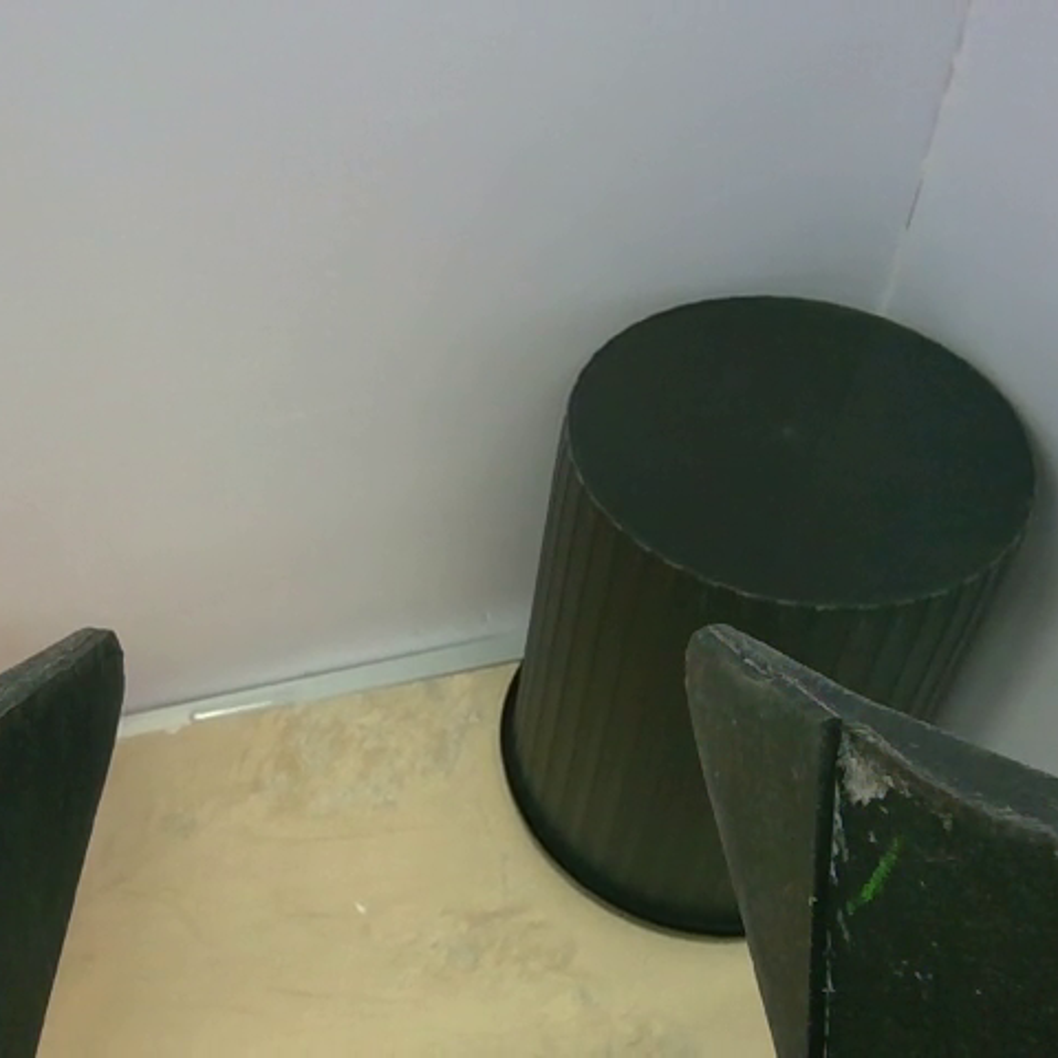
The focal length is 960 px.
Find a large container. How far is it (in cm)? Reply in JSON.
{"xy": [794, 486], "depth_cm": 36.9}
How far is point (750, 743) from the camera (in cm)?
12.3
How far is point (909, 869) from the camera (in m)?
0.085
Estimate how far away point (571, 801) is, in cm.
51.2
